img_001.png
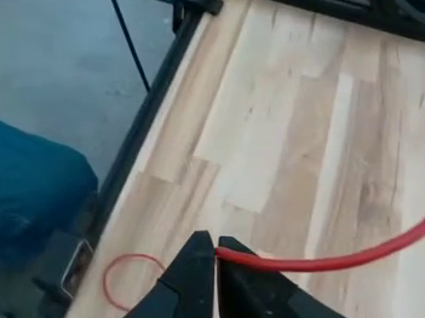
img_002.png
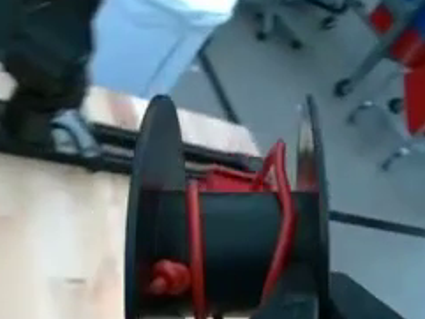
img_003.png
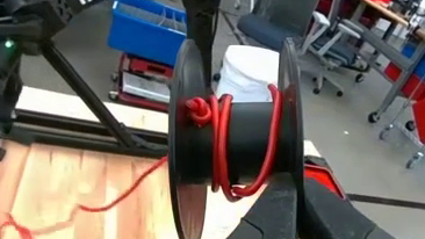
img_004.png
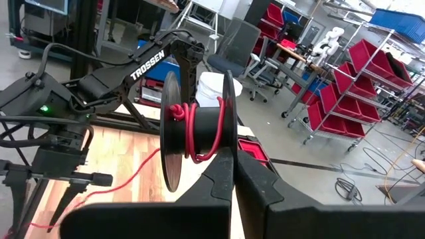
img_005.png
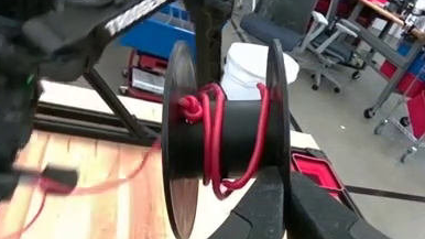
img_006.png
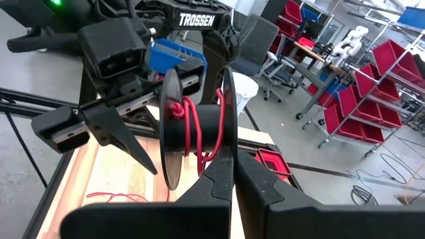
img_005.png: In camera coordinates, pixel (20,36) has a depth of 16.4 inches.
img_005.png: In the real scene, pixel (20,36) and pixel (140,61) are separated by 76.7 inches, point to point.
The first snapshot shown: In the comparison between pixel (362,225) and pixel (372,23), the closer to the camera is pixel (362,225).
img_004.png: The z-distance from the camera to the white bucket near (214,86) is 76.8 inches.
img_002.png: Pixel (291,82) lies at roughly 135.3 inches from the camera.
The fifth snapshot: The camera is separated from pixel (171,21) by 85.9 inches.
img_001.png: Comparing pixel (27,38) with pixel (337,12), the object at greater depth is pixel (27,38).
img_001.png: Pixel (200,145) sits 16.5 inches from the camera.
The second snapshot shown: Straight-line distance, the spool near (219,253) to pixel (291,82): 133.5 inches.
